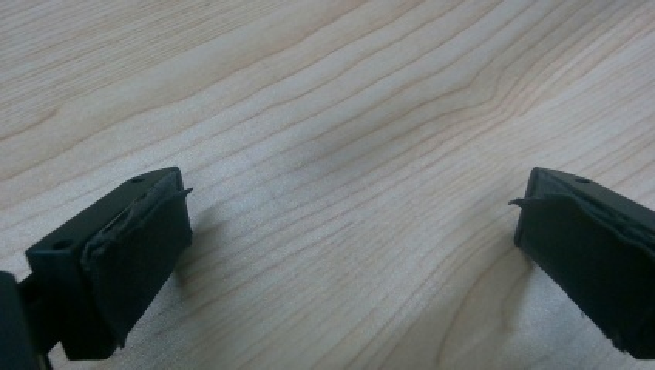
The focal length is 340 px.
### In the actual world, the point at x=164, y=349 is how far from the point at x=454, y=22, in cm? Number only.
14.6

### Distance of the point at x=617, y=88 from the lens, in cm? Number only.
12.0

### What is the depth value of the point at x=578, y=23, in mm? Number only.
131

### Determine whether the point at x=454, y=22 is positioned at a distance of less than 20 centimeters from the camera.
yes

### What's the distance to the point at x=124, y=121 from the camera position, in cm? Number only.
11.1

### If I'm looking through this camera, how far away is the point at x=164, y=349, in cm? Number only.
8.4

